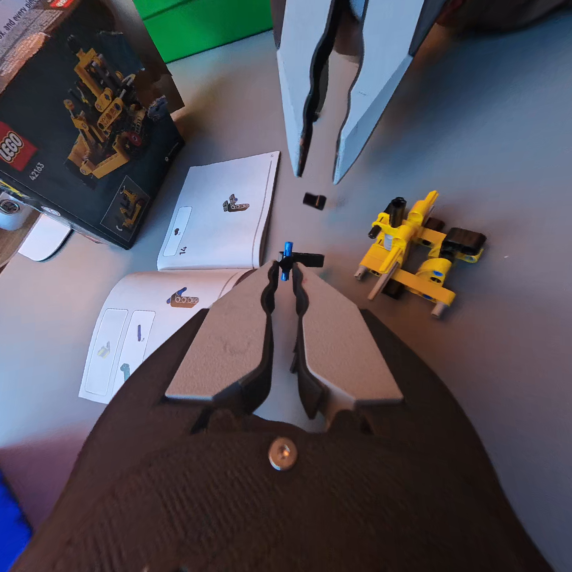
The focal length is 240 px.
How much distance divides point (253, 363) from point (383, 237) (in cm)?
12.5

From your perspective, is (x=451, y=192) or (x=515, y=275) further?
(x=451, y=192)

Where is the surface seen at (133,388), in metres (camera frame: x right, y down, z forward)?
(-0.042, 0.028, 0.067)

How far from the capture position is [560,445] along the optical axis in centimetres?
10.6

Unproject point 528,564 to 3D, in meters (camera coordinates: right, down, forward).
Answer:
(0.040, 0.046, 0.040)

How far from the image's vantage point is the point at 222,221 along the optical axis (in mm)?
213

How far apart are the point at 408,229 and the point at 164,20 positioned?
435 mm

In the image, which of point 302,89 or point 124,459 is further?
point 302,89

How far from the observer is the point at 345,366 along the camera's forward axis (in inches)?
2.86

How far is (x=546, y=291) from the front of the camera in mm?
127

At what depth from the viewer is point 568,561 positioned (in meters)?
0.094

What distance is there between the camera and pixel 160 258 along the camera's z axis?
21.7cm

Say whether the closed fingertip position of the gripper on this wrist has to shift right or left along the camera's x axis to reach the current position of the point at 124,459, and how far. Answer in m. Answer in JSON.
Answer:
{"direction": "left", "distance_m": 0.035}

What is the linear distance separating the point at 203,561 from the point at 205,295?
124 millimetres

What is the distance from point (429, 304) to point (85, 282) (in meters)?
0.307

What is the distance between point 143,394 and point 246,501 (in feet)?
0.128

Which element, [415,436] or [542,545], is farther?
[542,545]

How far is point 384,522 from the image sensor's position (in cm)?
4.1

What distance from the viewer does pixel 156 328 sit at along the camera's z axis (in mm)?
150

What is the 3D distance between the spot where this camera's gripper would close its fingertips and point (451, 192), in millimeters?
122

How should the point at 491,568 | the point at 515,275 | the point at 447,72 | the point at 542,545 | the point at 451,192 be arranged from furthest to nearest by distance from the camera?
the point at 447,72
the point at 451,192
the point at 515,275
the point at 542,545
the point at 491,568

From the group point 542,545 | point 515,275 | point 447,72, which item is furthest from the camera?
point 447,72

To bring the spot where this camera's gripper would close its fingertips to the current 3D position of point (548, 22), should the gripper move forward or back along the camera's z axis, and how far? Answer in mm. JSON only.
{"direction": "forward", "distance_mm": 32}

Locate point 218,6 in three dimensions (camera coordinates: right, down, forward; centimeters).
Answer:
(-8.2, -34.1, 29.3)

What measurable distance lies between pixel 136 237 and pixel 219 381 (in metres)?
0.235

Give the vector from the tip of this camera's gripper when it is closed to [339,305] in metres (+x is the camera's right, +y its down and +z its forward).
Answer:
(0.022, 0.023, -0.055)

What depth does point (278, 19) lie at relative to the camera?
0.414ft
